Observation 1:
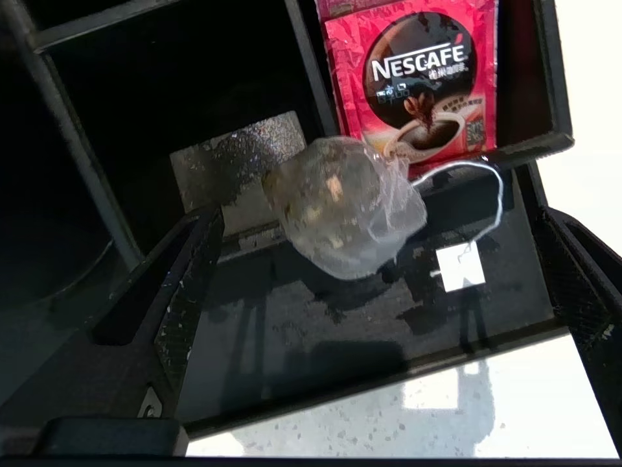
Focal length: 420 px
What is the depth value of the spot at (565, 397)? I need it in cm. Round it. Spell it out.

twenty-one centimetres

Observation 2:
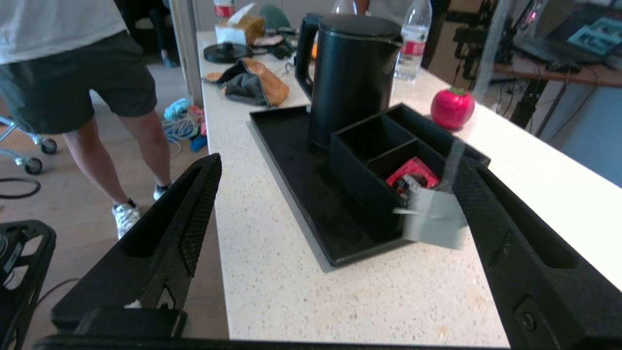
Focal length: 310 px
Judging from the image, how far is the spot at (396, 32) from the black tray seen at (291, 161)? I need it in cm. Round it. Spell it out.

twenty-three centimetres

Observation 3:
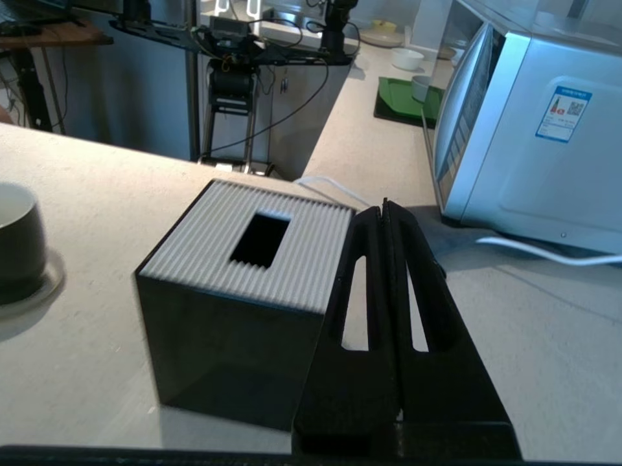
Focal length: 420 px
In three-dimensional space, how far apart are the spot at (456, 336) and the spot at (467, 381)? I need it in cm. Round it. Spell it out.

one centimetre

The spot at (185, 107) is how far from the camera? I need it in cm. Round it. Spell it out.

one hundred seventy-five centimetres

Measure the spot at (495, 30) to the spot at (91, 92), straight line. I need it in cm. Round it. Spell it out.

one hundred seventy-six centimetres

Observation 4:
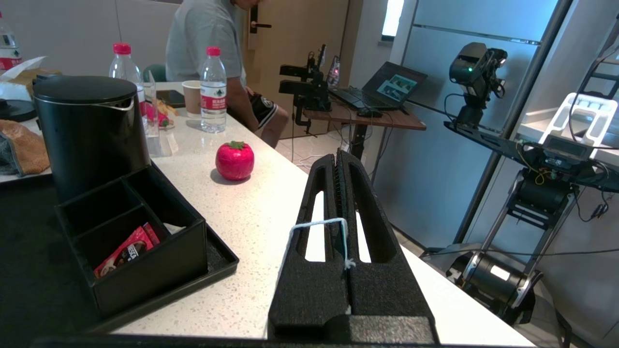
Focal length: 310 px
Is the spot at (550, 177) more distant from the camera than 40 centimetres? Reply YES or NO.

YES

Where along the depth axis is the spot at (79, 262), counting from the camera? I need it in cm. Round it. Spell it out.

thirty-one centimetres

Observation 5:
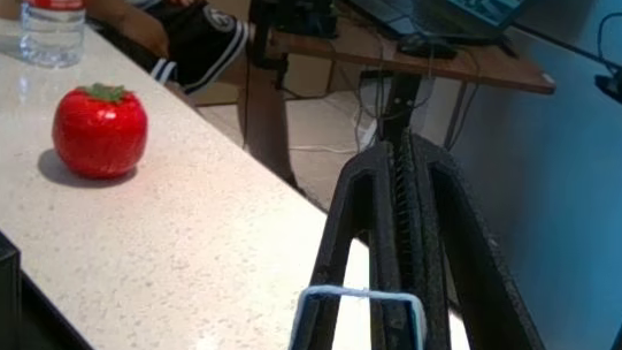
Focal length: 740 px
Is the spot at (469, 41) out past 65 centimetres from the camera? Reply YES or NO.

YES

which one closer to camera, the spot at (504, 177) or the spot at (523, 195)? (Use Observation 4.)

the spot at (523, 195)

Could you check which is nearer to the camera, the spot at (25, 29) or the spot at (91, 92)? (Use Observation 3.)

the spot at (25, 29)

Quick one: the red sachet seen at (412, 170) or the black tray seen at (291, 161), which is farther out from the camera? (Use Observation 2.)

the black tray

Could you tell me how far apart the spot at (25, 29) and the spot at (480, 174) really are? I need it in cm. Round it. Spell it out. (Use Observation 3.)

one hundred forty centimetres

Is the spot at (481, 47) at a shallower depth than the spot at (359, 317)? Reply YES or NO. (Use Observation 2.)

NO

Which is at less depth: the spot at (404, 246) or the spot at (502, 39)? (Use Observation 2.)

the spot at (404, 246)

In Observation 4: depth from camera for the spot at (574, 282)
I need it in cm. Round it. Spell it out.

one hundred seventeen centimetres

